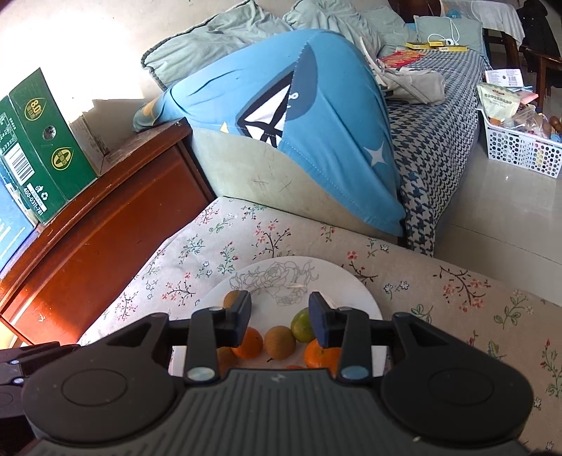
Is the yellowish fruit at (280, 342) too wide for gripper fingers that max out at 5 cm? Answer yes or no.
no
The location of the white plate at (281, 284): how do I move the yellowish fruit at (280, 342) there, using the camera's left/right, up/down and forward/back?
right 0.2 cm / up 3.7 cm / forward 6.5 cm
